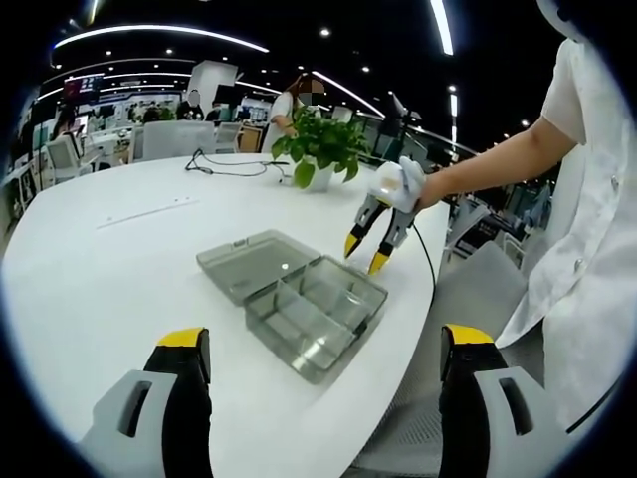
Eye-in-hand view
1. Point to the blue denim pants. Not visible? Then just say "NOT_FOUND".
NOT_FOUND
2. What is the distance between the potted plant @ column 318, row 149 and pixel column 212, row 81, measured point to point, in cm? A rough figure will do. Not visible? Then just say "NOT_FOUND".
549
